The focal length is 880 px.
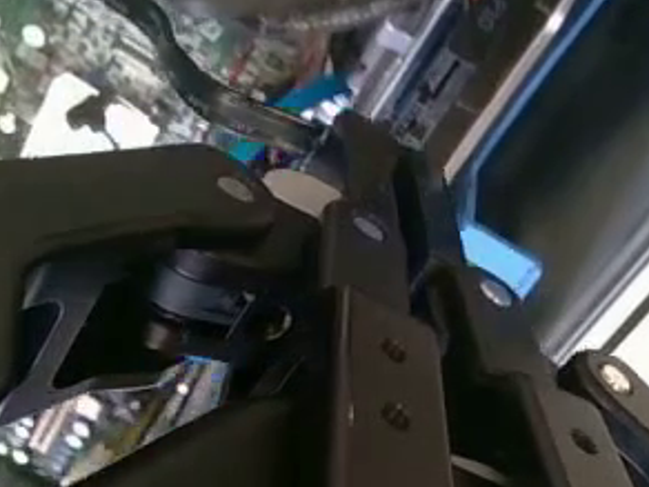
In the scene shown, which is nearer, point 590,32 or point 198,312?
point 198,312

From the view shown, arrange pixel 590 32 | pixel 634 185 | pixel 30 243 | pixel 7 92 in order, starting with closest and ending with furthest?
pixel 30 243, pixel 634 185, pixel 590 32, pixel 7 92

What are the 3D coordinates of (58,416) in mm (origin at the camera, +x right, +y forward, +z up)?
(-125, 422, -82)

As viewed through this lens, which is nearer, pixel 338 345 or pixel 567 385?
pixel 338 345

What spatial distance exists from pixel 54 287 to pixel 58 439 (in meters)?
0.36

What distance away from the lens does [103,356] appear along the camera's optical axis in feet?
0.34

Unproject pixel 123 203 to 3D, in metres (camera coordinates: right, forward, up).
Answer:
(-0.022, 0.099, 0.005)

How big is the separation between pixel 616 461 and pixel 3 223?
0.224 feet

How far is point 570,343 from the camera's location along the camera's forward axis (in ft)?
0.68

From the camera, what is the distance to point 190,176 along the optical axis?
0.364 ft

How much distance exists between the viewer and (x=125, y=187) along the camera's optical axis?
10.2 centimetres

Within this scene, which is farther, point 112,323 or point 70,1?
point 70,1

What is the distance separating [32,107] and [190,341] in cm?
27.9

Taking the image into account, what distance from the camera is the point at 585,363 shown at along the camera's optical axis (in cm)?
11.8

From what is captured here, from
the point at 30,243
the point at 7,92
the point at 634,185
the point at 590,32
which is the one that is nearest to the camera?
the point at 30,243

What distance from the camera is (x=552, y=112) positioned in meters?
0.33

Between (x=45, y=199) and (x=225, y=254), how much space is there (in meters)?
0.02

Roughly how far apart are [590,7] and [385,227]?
113 mm

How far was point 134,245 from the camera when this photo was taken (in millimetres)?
98

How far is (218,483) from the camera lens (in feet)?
0.26

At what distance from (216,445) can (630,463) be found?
0.06 m

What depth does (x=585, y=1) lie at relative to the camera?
0.20 meters

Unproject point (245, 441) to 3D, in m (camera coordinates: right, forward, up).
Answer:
(-0.007, 0.084, -0.019)
